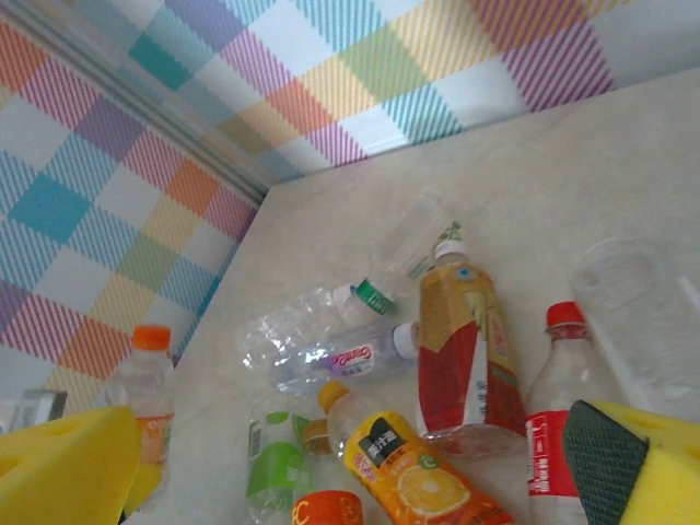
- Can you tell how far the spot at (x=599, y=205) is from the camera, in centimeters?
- 36.6 cm.
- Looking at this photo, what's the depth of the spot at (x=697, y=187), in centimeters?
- 31.9 cm.
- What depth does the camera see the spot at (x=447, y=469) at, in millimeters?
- 293 mm.
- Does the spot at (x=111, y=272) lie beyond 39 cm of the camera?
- Yep.
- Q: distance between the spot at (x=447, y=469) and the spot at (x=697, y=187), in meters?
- 0.278 m.
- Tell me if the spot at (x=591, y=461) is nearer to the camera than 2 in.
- Nope.
